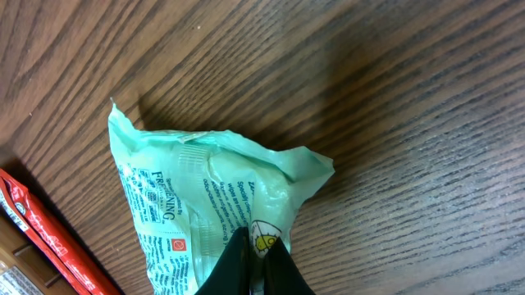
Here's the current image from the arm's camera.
[request] Am I supposed to move up or down in my camera frame to point at the green packet? Tell me briefly.
[reply] Should be up.
[request] Looking at the image, does the green packet sit to the right of the end effector? Yes or no?
[reply] No
[request] How much does the wrist need to advance for the fingertips to be even with the green packet? Tell me briefly.
[reply] Close to 0.006 m.
